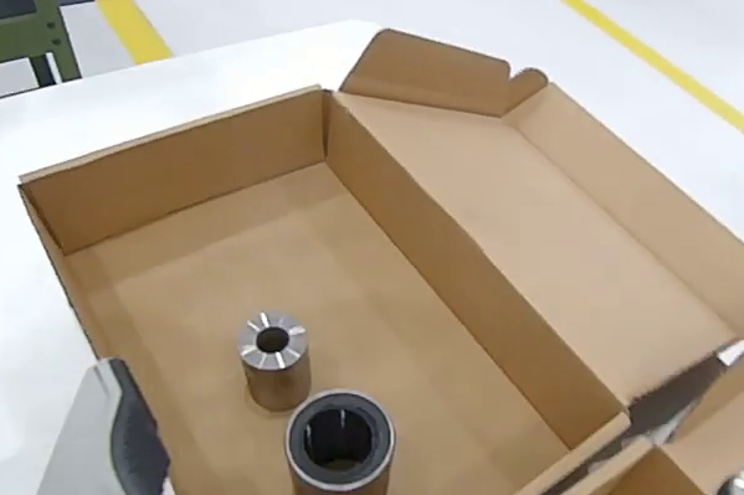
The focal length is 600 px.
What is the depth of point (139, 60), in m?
1.43
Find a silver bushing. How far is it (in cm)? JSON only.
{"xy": [273, 360], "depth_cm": 32.0}
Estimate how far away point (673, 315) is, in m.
0.43
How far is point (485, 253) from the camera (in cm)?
36.1
